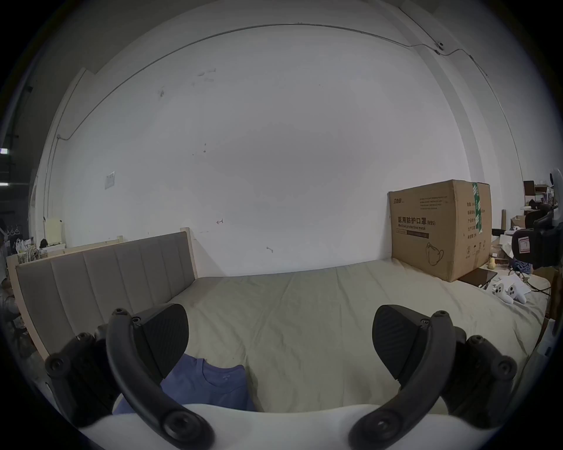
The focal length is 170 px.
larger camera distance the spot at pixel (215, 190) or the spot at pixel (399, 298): The spot at pixel (215, 190)
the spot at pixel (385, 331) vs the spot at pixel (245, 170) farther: The spot at pixel (245, 170)
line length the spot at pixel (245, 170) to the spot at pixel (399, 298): 116.2 cm
